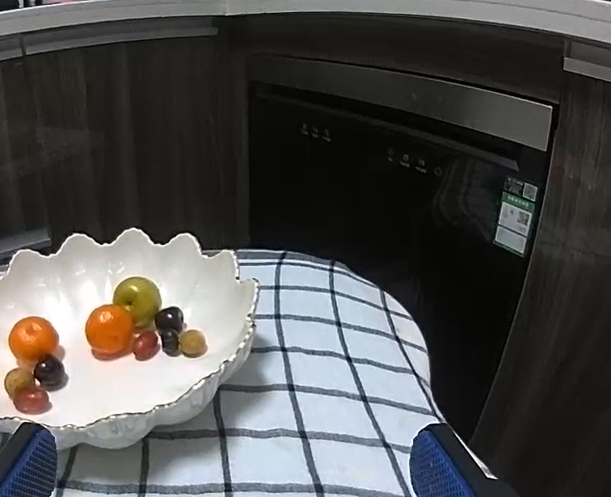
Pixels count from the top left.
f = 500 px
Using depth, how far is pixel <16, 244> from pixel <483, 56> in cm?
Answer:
77.0 centimetres
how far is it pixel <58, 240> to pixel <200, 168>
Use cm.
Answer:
30.4 centimetres
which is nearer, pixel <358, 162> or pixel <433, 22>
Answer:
pixel <433, 22>
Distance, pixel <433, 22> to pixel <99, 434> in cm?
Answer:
55.7 centimetres
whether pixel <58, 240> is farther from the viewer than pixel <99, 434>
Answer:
yes
